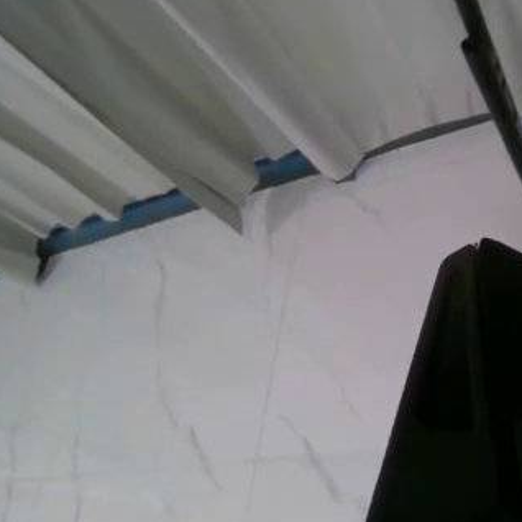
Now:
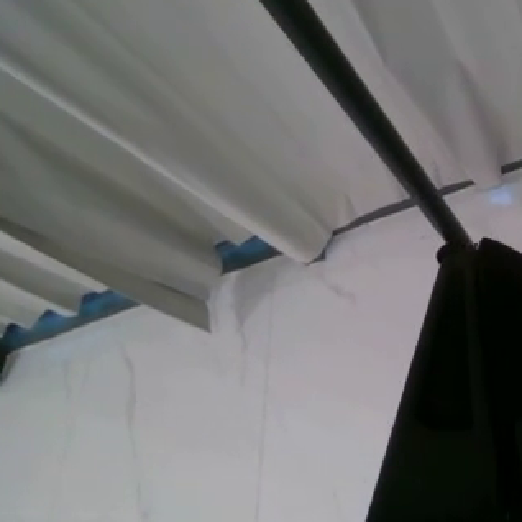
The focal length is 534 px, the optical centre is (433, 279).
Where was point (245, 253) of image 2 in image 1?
[280, 171]
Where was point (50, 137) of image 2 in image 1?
[119, 23]
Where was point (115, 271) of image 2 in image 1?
[164, 164]
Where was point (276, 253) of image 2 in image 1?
[310, 171]
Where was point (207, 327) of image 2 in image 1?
[240, 233]
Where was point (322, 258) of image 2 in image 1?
[353, 178]
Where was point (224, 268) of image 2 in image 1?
[260, 183]
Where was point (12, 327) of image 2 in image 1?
[57, 230]
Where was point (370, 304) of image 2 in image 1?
[394, 219]
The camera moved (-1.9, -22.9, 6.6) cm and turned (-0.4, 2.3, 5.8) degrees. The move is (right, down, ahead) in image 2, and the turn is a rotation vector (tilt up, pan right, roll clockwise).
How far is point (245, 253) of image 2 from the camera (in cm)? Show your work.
Match in image 1: (280, 171)
Lens distortion: small
With the camera's turn undone = (280, 171) rotated by (0.4, -2.3, -5.8) degrees = (246, 183)
Shift in y = 183 − 253 = -70 px
Pixels from centre = 183 − 279 = -96 px
Depth = (focal length × move down − pixels from centre × move ahead) ÷ shift = (534 × (-22.9) − (-96) × 6.6) ÷ (-70) = (-12228.6 − (-633.6)) ÷ (-70) = -11595 ÷ (-70) = 165.6 cm
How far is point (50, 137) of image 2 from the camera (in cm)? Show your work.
Match in image 1: (119, 23)
Lens distortion: too large to triangulate
Depth ≈ 116.3 cm
